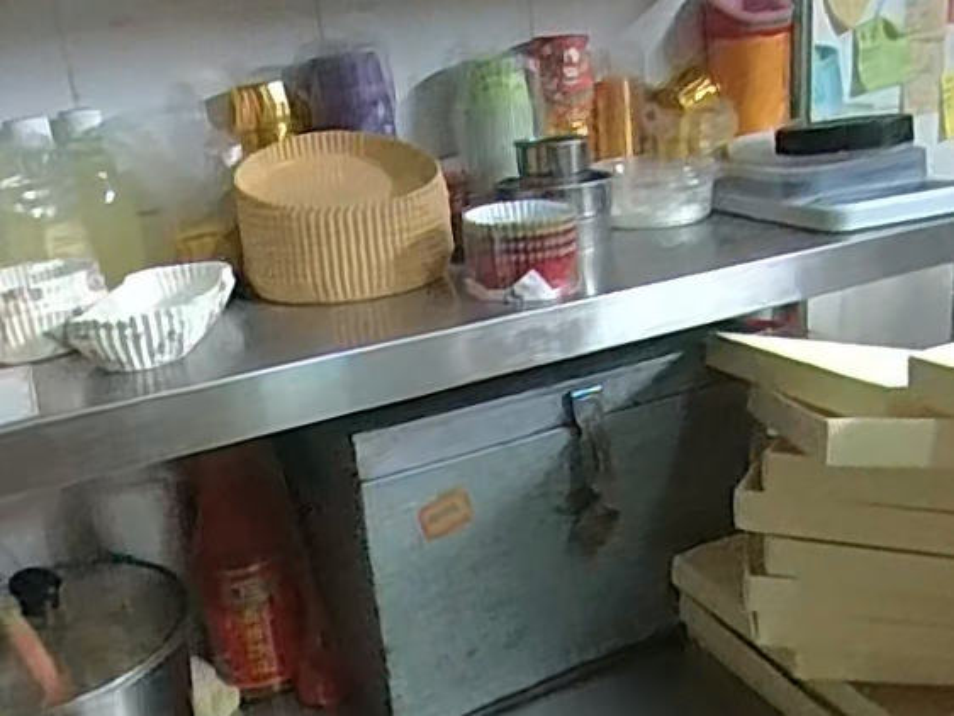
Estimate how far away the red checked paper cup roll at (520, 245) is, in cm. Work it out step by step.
Endpoints: (462, 251), (579, 251)
Real size ≈ 7.9 cm
Apparent size = 579 − 462 = 117 px
Focal length ≈ 1000 px
Distance = focal length × real size ÷ apparent size = 1000 × 7.9 ÷ 117 = 67.5 cm
